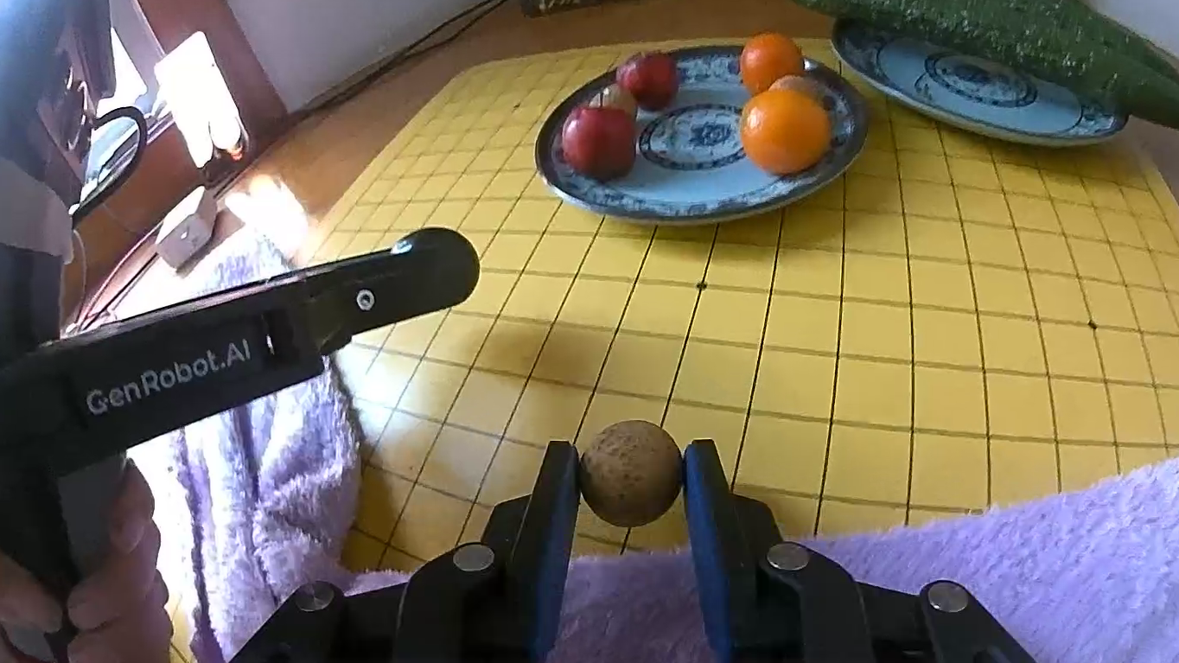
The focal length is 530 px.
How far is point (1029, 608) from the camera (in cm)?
8.3
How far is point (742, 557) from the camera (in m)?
0.08
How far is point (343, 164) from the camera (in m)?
0.33
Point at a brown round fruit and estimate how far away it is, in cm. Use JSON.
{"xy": [630, 466], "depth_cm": 11.1}
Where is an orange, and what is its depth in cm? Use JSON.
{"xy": [784, 130], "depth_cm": 17.9}
